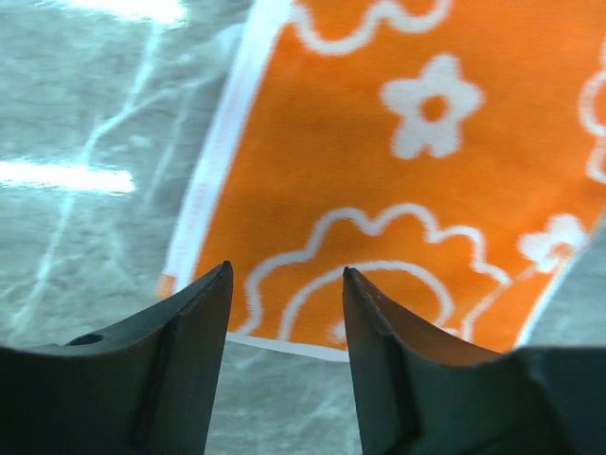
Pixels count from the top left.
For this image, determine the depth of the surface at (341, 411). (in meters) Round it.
0.26 meters.

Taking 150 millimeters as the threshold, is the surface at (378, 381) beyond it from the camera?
No.

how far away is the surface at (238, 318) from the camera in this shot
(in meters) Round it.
0.20 meters.

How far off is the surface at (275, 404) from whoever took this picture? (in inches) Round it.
9 inches.

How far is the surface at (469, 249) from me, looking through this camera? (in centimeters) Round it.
22 centimeters.

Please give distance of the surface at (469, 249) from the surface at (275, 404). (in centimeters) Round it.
16 centimeters.

